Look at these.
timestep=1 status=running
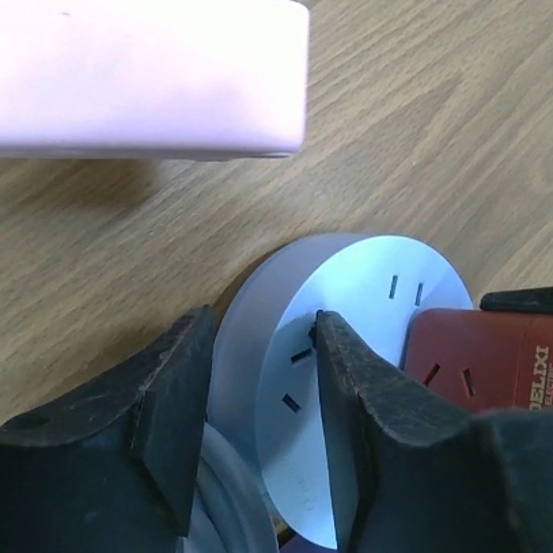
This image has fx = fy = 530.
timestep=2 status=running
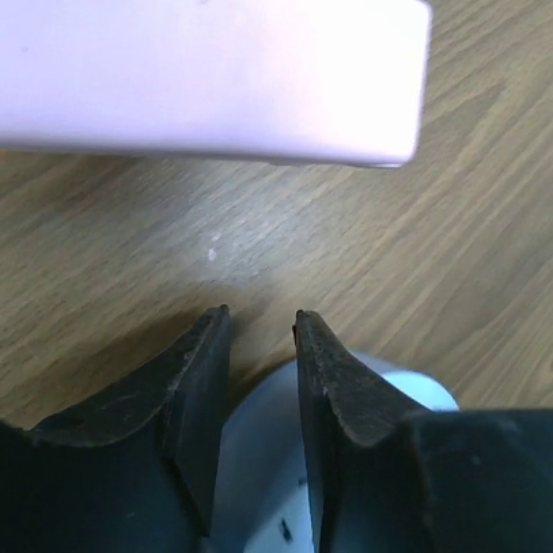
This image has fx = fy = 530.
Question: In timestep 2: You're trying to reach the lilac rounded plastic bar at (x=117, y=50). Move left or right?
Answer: left

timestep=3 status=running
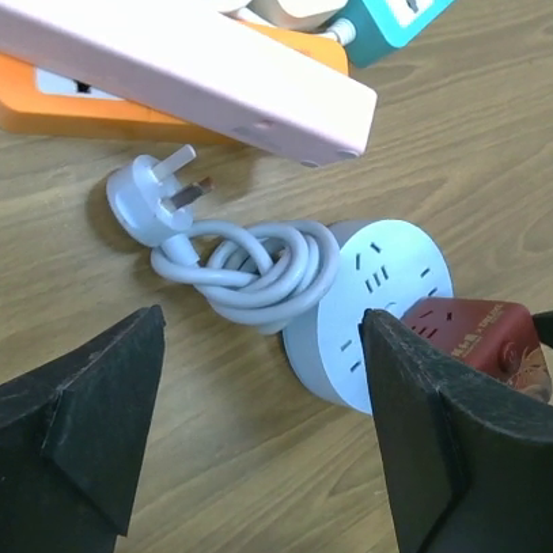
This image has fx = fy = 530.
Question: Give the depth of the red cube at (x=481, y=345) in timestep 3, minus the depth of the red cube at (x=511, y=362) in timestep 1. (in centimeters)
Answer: 8.8 cm

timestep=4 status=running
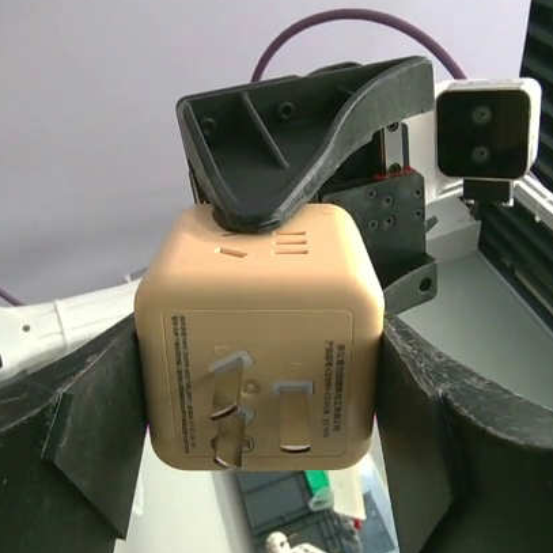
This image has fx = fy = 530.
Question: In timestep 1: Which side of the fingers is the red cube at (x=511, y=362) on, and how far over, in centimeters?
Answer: 6.5 cm right

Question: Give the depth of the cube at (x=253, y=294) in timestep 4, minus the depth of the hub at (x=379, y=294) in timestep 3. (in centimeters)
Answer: -14.5 cm

